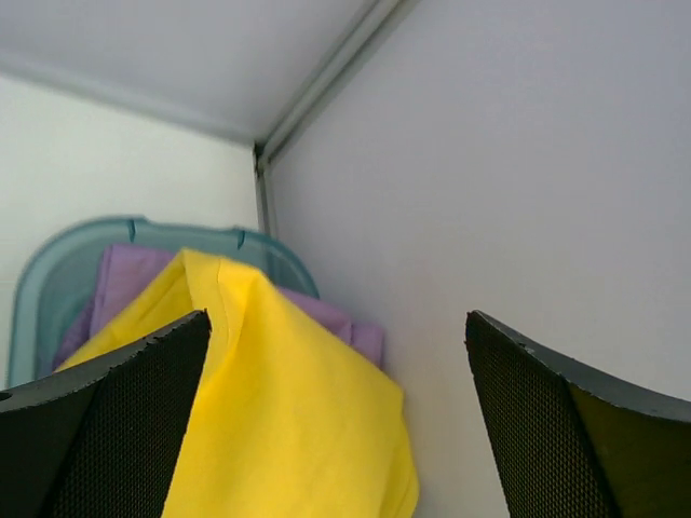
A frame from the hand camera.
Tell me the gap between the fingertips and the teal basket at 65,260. Right now, the teal basket at 65,260 is 263 millimetres from the gripper tips.
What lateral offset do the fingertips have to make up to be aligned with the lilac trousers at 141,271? Taken left-right from the claw, the lilac trousers at 141,271 are located 160 millimetres left.
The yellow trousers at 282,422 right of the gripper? no
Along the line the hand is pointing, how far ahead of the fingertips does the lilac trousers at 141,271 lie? Moving straight along its axis, the tool tip reaches the level of the lilac trousers at 141,271 after 133 millimetres.
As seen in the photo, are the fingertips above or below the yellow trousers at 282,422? The fingertips appear above the yellow trousers at 282,422 in the photo.
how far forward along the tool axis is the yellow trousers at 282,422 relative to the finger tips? The forward distance from the fingertips along the gripper's pointing direction to the yellow trousers at 282,422 is 23 millimetres.
